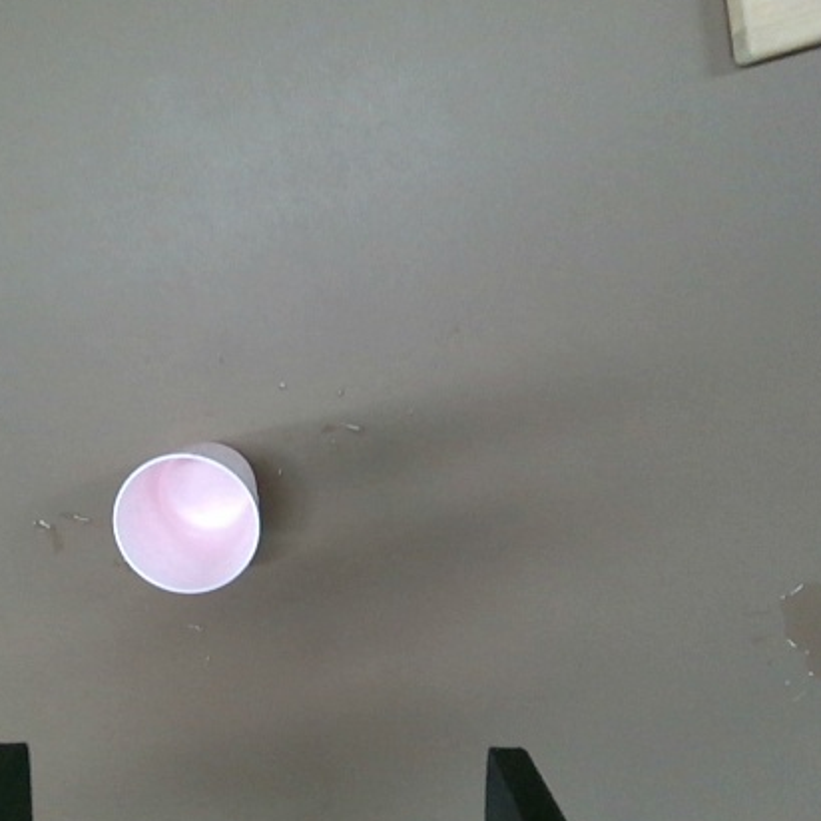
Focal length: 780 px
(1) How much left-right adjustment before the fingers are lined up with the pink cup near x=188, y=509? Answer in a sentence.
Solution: The lateral move that lines the hand up with the pink cup near x=188, y=509 is 6.6 cm to the left.
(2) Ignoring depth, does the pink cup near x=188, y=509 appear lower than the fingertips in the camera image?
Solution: No.
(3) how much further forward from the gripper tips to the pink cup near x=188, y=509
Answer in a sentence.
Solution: The along-axis distance from the fingertips to the pink cup near x=188, y=509 works out to 31.6 cm.
